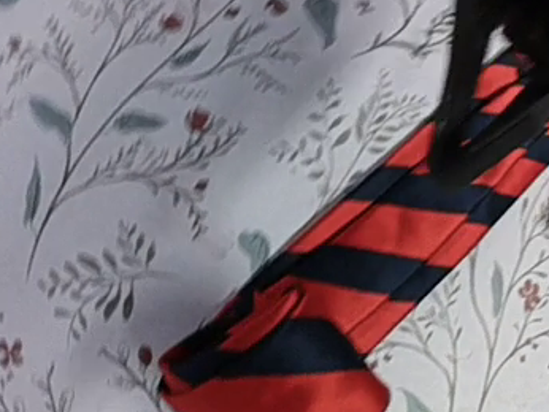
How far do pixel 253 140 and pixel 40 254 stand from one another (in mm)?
106

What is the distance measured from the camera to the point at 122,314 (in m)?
0.211

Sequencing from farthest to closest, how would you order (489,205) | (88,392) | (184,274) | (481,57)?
(489,205)
(184,274)
(88,392)
(481,57)

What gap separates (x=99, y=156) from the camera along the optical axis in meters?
0.225

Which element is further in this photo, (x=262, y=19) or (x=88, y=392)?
(x=262, y=19)

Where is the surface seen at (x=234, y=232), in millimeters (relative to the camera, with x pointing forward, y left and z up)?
(230, 17, -11)

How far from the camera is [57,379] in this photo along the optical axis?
198 mm

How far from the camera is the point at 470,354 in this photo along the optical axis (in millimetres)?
240

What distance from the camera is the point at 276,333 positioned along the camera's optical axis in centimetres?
16.2

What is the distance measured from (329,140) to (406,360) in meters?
0.108

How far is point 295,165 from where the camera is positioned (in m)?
0.245

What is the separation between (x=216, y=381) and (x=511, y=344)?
16.1 cm

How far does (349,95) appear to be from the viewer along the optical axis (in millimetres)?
261

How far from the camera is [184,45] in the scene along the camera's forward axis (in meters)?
0.248

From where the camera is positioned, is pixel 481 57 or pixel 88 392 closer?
pixel 481 57

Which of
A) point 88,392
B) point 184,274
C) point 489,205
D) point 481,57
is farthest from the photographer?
point 489,205

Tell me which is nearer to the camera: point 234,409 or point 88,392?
point 234,409

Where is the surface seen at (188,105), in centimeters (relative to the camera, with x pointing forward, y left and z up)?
(24.0, 3.9, 4.5)

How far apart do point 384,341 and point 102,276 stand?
0.124 metres

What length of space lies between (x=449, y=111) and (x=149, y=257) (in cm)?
13.2

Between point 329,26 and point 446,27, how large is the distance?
0.074 meters

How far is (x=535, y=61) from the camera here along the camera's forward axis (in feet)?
0.547

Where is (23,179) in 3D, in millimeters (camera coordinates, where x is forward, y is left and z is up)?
(215, 107, 10)
